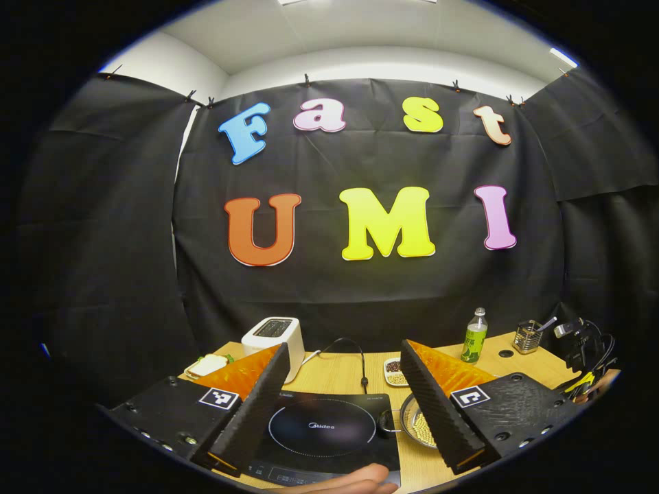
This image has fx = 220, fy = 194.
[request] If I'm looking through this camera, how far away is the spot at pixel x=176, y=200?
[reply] 759 millimetres
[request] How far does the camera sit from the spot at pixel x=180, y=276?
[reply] 739 millimetres
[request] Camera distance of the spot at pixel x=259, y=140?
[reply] 754 millimetres
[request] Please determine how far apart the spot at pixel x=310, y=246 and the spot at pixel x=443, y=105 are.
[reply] 962 millimetres
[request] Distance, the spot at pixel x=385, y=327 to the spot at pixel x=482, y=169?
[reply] 824 millimetres
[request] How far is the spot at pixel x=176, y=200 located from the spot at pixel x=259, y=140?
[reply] 452 millimetres
